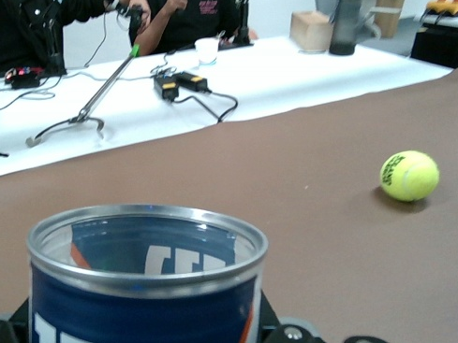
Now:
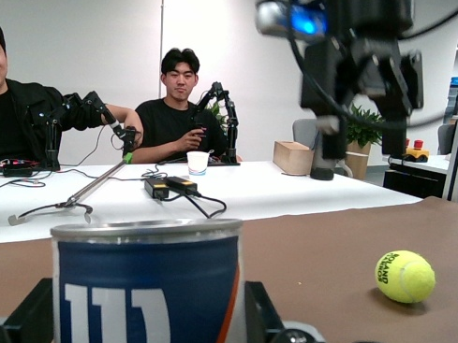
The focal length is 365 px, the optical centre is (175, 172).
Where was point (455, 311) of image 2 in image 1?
[454, 205]
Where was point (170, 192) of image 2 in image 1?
[180, 91]
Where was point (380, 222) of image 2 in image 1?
[397, 107]
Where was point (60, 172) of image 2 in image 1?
[67, 77]
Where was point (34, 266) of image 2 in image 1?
[59, 193]
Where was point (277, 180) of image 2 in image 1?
[292, 63]
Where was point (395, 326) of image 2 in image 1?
[392, 226]
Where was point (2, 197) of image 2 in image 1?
[16, 115]
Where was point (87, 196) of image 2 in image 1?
[97, 105]
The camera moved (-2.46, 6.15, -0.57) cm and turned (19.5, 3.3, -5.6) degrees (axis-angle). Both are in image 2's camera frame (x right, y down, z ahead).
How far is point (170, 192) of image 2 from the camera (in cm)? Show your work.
In image 1: (180, 91)
Lens distortion: small
With the camera's turn undone = (180, 91) rotated by (-19.5, -3.3, 5.6) degrees = (161, 216)
Disparity in y = 216 - 192 = 24 px
Pixels from centre = 216 - 172 = 44 px
Depth = (focal length · move down - pixels from centre · move ahead) / disparity = (365 · 6.15 - 44 · (-0.57)) / 24 = (2244.75 - (-25.08)) / 24 = 2269.83 / 24 = 94.6 cm
